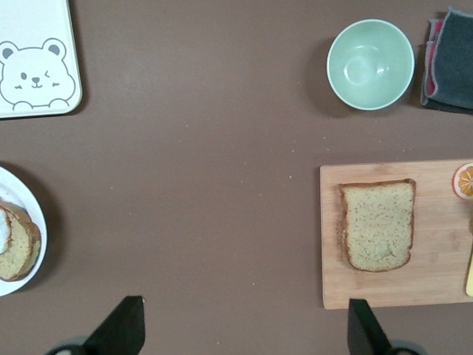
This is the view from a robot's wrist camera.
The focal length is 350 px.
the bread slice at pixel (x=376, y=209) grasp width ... 10.9 centimetres
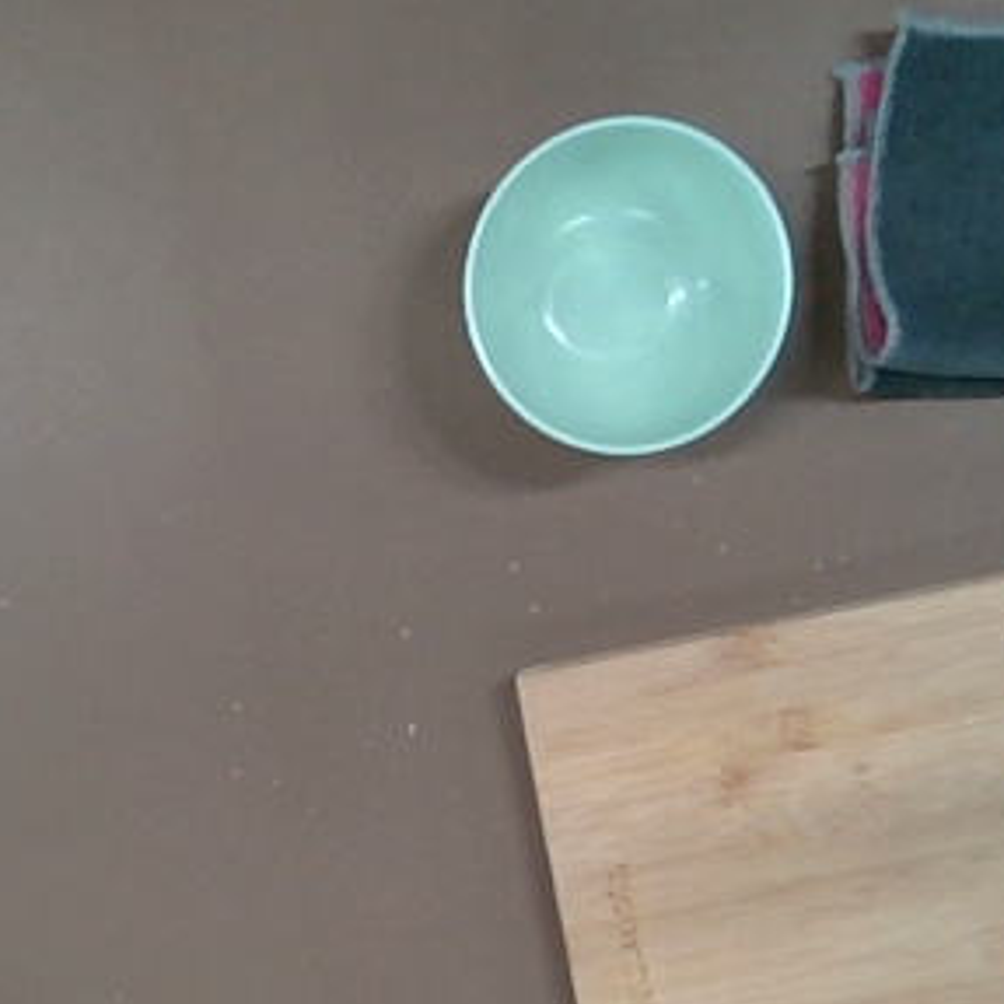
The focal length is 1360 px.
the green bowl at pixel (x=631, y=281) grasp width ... 11.9 centimetres
